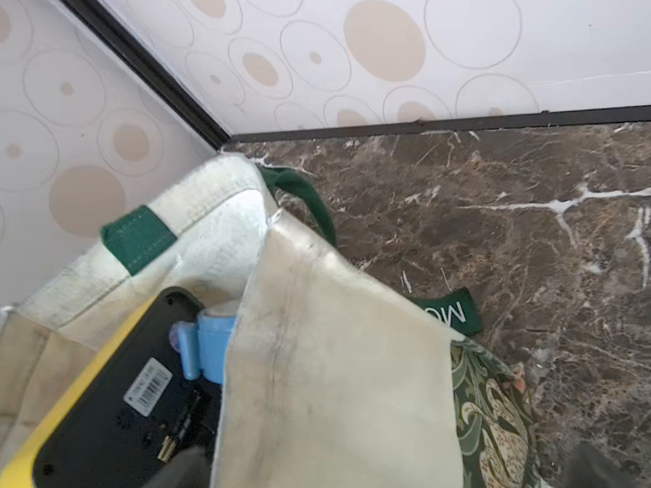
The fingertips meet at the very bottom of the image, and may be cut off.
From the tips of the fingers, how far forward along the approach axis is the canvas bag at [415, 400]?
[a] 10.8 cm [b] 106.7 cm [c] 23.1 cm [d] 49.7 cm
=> a
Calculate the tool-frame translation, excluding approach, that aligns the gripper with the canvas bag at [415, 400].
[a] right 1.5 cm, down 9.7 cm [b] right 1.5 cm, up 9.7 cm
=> a
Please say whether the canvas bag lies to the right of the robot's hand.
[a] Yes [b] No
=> a
